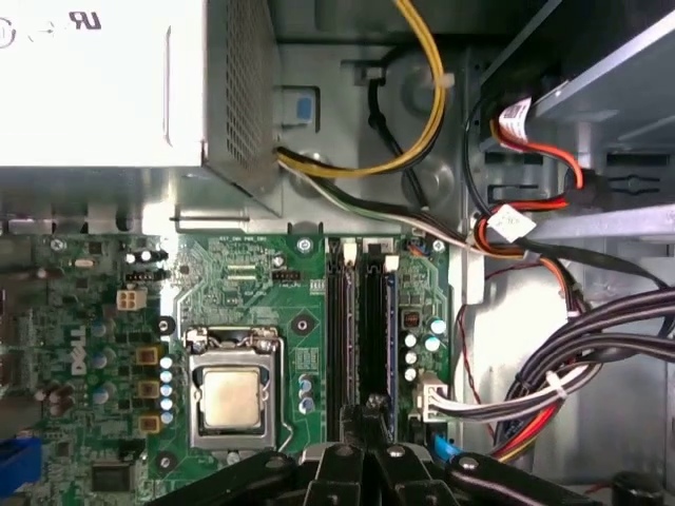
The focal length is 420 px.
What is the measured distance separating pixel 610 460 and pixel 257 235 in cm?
25.2

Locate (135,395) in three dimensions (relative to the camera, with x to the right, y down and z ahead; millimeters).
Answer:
(-109, 75, 226)

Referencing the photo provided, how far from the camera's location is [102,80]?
0.274 feet

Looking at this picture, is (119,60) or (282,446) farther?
(282,446)

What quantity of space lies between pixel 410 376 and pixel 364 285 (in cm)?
5.4

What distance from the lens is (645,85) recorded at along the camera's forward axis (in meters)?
0.139

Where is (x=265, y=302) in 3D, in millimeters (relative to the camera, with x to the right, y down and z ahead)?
(-39, 24, 228)

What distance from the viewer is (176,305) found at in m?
0.226

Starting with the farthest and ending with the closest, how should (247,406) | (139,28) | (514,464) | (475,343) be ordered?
1. (475,343)
2. (247,406)
3. (514,464)
4. (139,28)

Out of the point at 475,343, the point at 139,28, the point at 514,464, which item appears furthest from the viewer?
the point at 475,343

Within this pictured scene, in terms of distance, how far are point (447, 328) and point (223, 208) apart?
135 mm

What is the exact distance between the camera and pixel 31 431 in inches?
8.77

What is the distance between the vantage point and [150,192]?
0.126m

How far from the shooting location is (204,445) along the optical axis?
222 mm

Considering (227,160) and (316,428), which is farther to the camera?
(316,428)

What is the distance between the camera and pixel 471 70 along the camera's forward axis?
234 millimetres

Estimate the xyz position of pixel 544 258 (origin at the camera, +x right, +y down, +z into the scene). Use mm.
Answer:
(101, 0, 202)

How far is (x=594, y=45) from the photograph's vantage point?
13.5 cm

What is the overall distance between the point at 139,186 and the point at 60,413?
0.180 meters

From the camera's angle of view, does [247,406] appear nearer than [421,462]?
No

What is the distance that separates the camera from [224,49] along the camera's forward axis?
0.328 ft

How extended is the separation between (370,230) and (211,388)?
0.121 metres
